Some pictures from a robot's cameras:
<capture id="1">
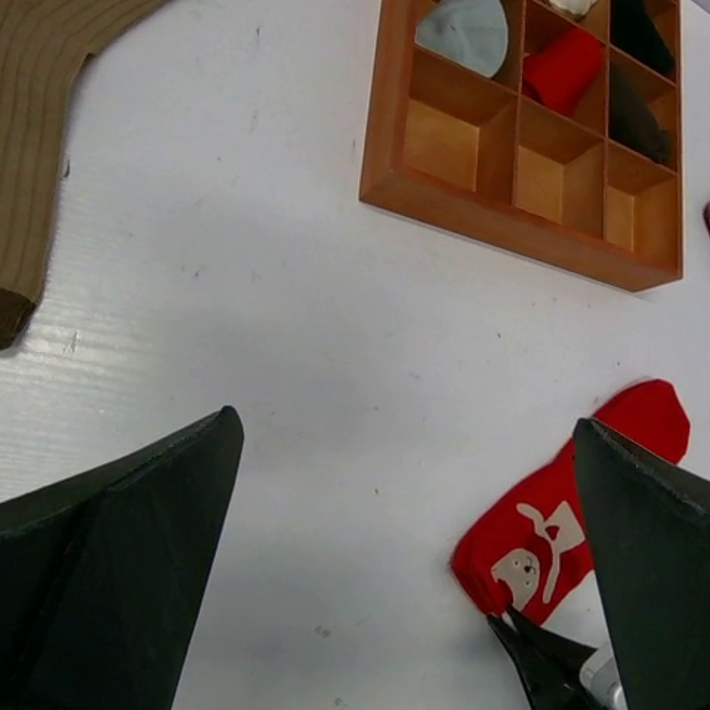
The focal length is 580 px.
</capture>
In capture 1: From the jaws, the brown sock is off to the left as seen in the photo.
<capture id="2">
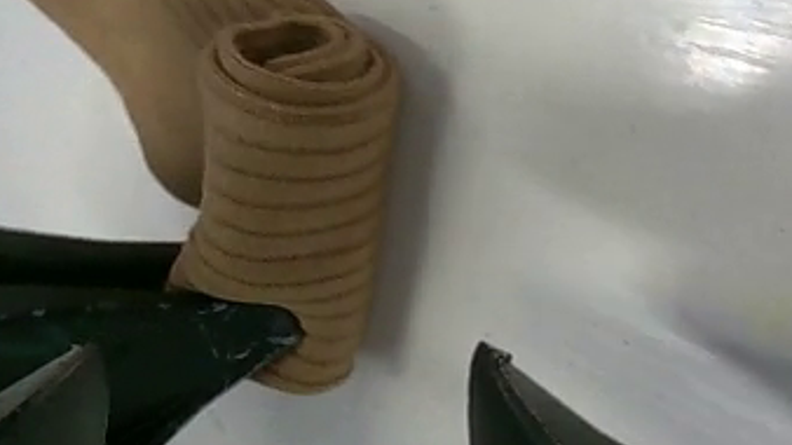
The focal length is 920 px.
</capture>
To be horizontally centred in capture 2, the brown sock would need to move right.
